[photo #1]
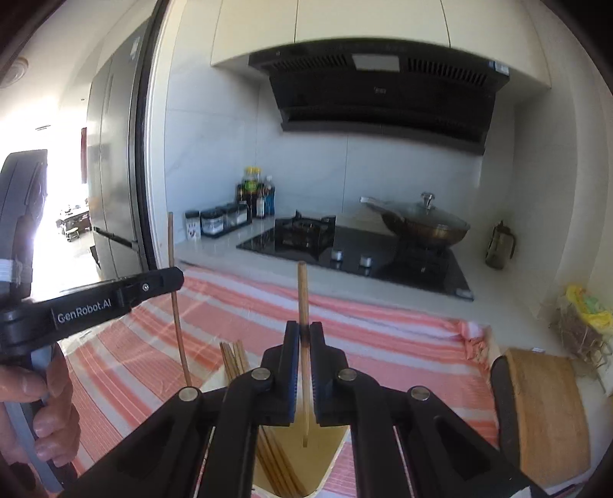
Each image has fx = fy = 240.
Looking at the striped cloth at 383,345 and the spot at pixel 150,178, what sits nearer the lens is the striped cloth at 383,345.
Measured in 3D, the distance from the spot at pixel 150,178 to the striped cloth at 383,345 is 0.83 m.
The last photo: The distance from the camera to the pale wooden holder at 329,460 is 0.16 m.
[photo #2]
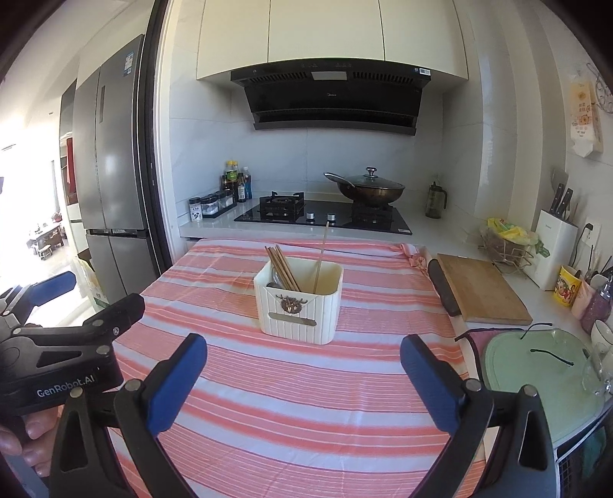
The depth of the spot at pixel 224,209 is 1.16 m.
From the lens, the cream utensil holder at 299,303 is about 0.42 m away.
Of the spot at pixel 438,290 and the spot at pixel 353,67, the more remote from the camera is the spot at pixel 353,67.
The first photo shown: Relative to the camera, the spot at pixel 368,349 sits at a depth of 0.45 m.
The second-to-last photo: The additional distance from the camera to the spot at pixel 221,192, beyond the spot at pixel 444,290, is 0.41 m.
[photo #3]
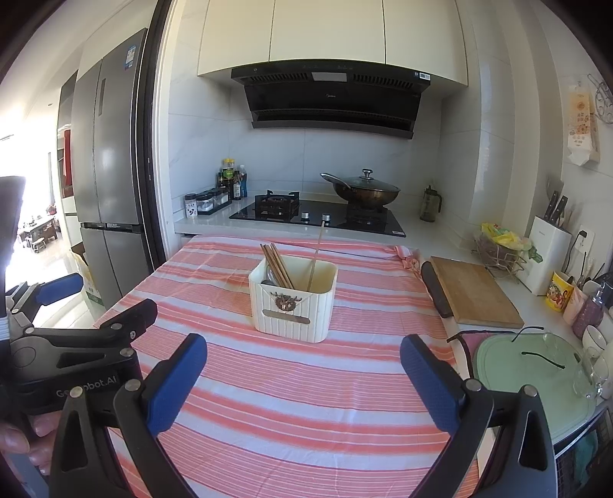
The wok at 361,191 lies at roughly 0.92 m from the camera.
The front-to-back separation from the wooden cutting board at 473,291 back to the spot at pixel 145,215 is 0.38 m.
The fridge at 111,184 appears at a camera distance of 0.86 m.
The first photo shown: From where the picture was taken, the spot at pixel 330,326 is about 0.51 m away.
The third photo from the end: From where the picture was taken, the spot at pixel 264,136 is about 1.07 m away.
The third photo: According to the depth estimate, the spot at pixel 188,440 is 0.25 m from the camera.
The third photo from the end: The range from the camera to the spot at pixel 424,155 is 0.83 m.
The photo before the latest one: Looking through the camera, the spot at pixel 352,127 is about 1.07 m away.
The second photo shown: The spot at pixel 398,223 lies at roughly 0.97 m from the camera.
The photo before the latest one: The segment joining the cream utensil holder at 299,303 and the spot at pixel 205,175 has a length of 1.00 m.
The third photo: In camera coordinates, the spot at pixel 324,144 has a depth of 1.21 m.
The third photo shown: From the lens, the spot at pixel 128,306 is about 0.51 m away.
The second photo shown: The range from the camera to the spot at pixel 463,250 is 0.74 m.
